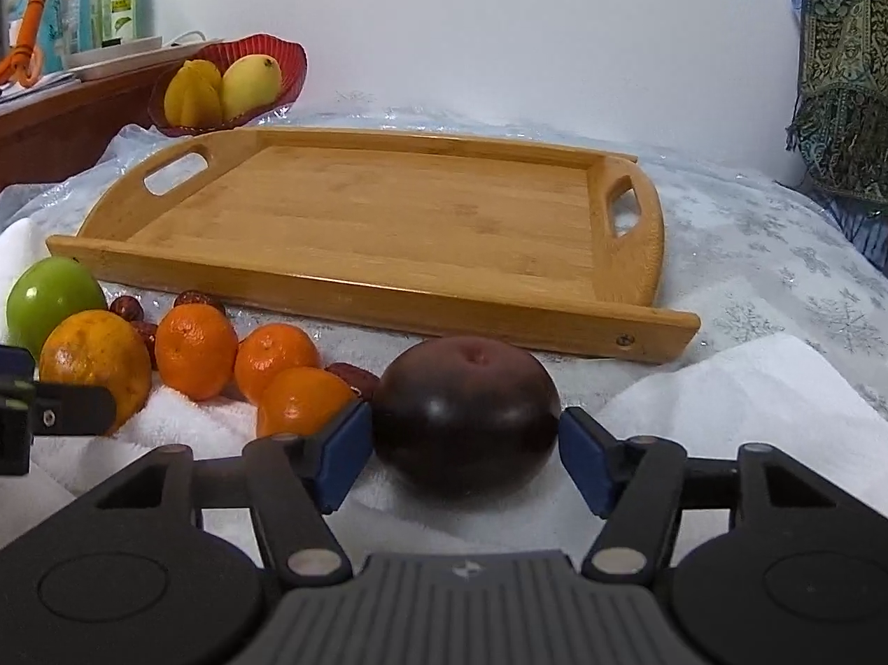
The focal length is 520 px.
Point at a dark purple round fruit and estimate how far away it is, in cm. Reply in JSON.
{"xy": [465, 410], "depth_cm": 12.7}
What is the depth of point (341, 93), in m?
0.789
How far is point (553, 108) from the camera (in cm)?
73.9
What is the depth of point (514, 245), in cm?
30.3
